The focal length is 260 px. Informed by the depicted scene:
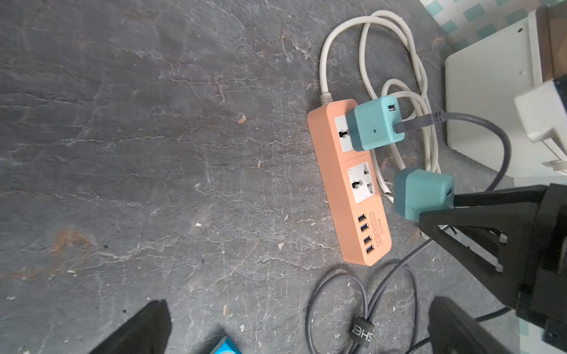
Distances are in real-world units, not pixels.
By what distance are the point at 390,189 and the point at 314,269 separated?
0.15 meters

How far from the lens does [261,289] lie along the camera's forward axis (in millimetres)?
226

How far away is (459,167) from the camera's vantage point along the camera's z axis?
1.503ft

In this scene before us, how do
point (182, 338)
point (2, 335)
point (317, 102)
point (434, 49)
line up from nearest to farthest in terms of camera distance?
point (2, 335) < point (182, 338) < point (317, 102) < point (434, 49)

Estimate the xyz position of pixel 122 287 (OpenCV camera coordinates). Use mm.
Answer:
(-102, 66, 173)

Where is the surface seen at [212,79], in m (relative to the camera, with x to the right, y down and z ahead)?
(-0.058, -0.077, 0.219)

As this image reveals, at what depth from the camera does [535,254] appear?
0.512 ft

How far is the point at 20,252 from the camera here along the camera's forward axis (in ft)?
0.49

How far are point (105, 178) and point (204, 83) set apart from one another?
0.10 meters

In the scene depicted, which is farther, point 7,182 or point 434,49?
point 434,49

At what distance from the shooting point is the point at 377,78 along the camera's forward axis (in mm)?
345

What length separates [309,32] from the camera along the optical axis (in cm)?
28.5

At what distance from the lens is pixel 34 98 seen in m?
0.16

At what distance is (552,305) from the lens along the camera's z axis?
0.461ft

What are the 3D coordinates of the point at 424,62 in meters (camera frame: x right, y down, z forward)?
(0.239, -0.181, 0.425)

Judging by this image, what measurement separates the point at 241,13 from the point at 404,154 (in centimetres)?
27.0

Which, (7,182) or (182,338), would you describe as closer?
(7,182)

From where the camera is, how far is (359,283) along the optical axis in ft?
0.89

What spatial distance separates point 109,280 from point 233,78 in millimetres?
166

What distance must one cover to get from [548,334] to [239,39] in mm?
292

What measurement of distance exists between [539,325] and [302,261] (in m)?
0.17

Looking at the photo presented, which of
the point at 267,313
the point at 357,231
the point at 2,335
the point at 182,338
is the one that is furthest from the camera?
the point at 357,231

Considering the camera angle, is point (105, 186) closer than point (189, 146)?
Yes
